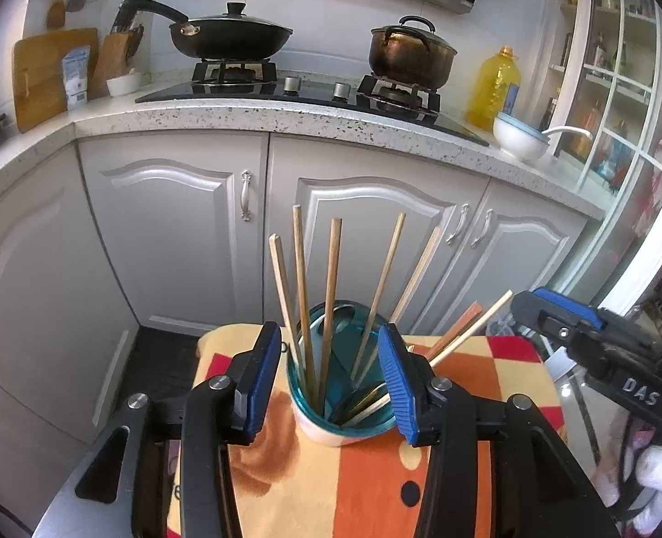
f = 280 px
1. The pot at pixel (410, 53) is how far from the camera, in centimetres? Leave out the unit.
48.5
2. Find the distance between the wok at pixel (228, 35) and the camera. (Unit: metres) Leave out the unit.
0.409
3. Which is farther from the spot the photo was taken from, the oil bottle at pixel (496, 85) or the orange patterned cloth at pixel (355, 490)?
oil bottle
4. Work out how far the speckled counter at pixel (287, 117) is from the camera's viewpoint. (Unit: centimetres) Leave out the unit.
38.8
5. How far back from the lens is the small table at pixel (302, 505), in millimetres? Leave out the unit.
221
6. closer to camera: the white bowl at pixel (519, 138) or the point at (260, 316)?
white bowl at pixel (519, 138)
